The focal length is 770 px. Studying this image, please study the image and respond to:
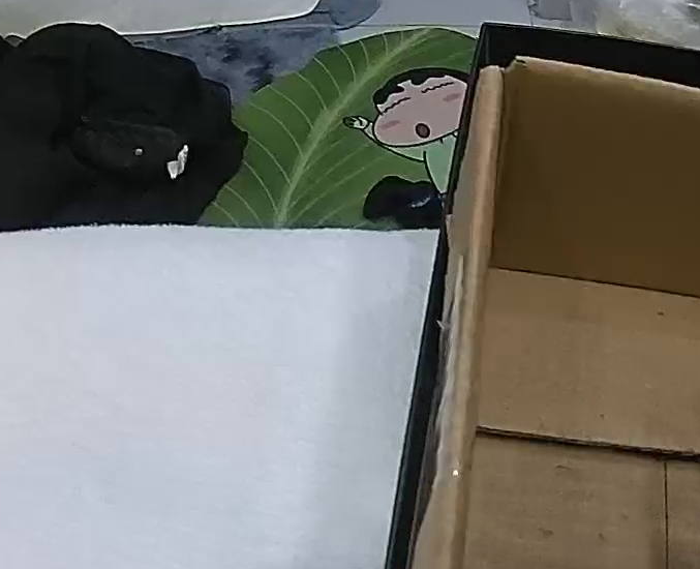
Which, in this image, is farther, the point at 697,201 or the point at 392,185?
the point at 392,185

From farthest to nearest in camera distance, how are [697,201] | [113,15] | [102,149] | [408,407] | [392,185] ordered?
1. [113,15]
2. [392,185]
3. [102,149]
4. [408,407]
5. [697,201]

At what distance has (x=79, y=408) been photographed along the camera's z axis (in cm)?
26.2

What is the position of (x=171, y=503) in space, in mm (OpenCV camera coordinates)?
(-59, 69, 238)

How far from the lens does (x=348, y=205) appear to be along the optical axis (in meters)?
0.90

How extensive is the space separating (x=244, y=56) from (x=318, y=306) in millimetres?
900

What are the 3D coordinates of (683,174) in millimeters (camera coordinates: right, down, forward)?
(101, -37, 220)

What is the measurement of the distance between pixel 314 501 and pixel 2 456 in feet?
0.38

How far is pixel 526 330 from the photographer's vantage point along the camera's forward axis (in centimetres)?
25.3

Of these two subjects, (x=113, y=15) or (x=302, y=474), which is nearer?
(x=302, y=474)

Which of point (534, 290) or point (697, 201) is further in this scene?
point (534, 290)

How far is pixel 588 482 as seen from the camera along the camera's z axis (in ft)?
0.73

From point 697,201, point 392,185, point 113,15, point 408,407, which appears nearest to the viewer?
point 697,201

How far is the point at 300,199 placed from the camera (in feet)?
2.98

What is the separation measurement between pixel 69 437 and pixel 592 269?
0.19m

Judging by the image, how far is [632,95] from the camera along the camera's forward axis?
0.673 feet

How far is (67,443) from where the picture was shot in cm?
25.4

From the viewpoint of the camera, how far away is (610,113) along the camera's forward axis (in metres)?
0.21

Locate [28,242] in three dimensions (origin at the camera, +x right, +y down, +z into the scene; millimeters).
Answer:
(-138, -23, 312)

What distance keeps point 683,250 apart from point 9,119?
2.429 ft

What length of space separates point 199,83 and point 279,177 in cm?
15.3

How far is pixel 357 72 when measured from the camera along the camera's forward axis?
3.476 ft

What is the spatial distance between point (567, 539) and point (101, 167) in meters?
0.73
